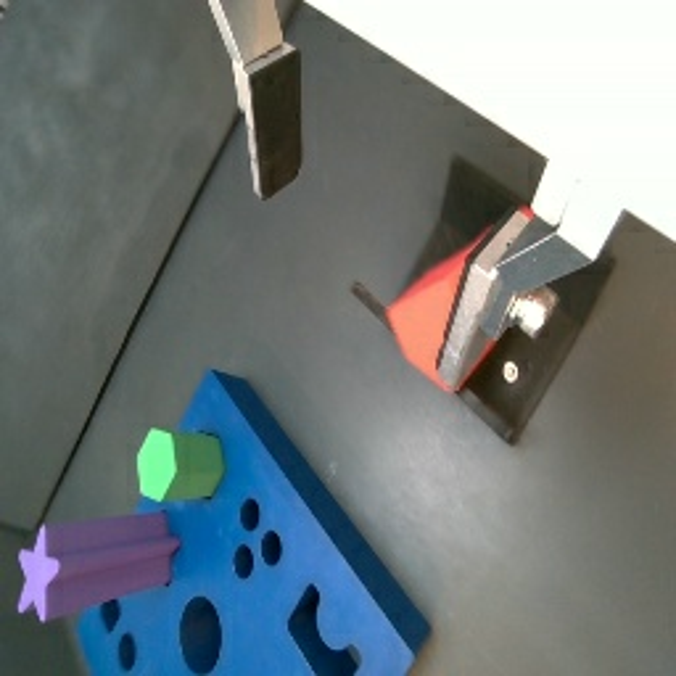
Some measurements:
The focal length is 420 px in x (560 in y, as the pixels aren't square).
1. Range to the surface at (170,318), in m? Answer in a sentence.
The z-distance from the camera to the surface at (170,318) is 0.457 m.
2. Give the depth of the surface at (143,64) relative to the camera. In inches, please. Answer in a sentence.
The range from the camera to the surface at (143,64) is 16.4 in.
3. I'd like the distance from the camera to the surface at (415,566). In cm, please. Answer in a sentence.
Along the camera's viewing axis, the surface at (415,566) is 30.5 cm out.
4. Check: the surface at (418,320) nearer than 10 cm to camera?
No
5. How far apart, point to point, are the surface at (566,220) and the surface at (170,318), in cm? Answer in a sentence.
The 3D distance between the surface at (566,220) and the surface at (170,318) comes to 43.2 cm.
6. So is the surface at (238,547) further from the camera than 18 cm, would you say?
Yes
